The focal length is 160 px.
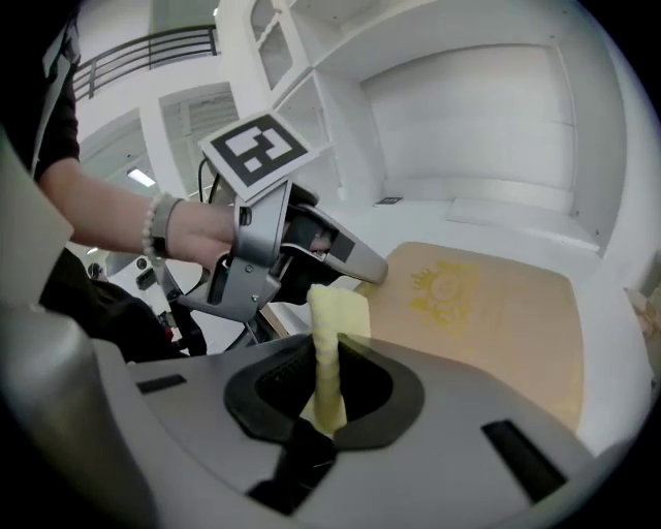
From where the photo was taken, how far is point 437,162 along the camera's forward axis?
429mm

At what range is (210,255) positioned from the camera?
0.109 meters

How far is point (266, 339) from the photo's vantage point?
1.071m

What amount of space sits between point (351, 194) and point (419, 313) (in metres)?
0.463

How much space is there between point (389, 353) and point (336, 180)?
811 millimetres

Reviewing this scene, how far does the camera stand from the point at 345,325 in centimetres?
10.2

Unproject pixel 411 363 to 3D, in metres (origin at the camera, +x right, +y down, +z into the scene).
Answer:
(0.039, 0.050, 0.062)

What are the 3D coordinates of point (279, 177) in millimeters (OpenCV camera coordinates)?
(-32, -52, 88)

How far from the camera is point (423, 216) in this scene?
392 mm

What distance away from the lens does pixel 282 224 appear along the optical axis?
92 millimetres

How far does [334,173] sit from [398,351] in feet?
2.660

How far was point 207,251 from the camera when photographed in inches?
4.26

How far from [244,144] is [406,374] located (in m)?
0.160

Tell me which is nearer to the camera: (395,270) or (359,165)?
(395,270)

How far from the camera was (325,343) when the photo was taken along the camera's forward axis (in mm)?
88

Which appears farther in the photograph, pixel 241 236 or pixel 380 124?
pixel 380 124

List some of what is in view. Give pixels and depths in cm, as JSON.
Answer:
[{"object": "narrow strip", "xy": [328, 350], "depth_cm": 8.8}]

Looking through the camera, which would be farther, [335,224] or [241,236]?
[335,224]
